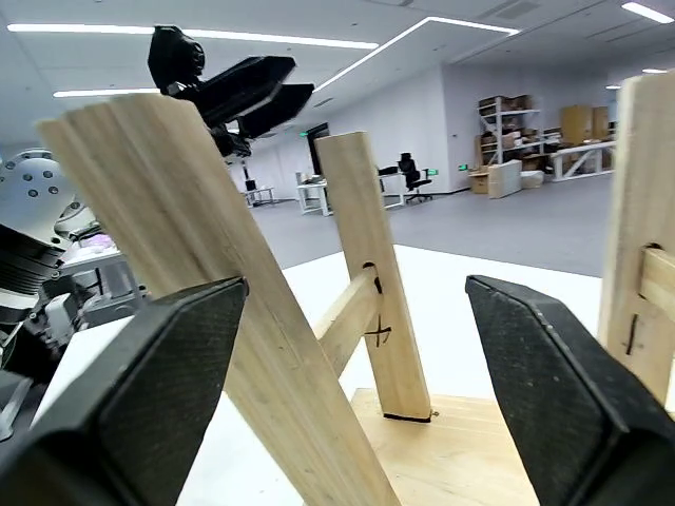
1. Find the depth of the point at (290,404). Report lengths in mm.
125
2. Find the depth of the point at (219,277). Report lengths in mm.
105
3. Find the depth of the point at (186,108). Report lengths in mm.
95
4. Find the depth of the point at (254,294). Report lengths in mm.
109
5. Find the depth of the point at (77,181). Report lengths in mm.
94
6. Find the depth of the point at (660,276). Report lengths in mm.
127
